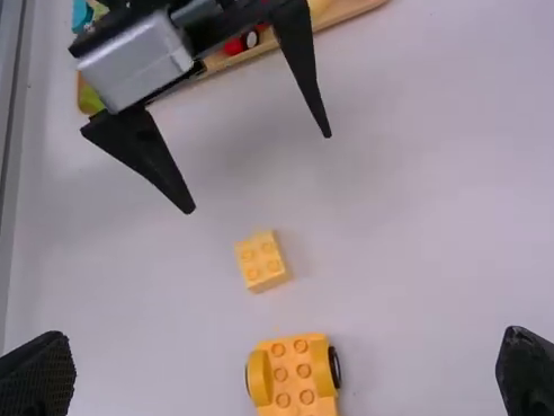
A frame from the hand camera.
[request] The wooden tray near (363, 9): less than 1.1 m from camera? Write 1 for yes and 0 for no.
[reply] 1
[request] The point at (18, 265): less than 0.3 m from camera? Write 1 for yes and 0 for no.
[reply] 0
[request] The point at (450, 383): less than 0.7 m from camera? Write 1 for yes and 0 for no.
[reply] 1
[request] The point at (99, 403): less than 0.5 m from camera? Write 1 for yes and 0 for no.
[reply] 1
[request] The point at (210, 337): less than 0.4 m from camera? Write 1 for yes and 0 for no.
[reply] 1
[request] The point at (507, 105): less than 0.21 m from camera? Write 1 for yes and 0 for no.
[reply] 0
